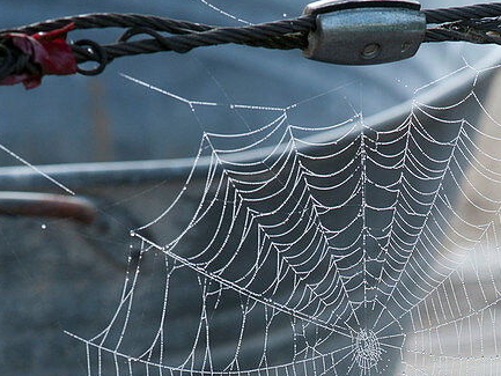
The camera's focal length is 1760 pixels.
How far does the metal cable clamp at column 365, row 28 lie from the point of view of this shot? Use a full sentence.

In camera coordinates, the metal cable clamp at column 365, row 28 has a depth of 581 mm.

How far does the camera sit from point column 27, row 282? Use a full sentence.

From the lens, point column 27, row 282 is about 765 mm away.

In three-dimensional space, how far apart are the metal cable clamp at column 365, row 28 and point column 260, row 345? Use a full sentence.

In the real scene, the metal cable clamp at column 365, row 28 and point column 260, row 345 are separated by 287 mm, point to point.

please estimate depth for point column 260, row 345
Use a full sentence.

The distance between the camera and point column 260, row 345 comes out to 846 mm.

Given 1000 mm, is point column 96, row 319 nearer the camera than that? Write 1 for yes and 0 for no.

1

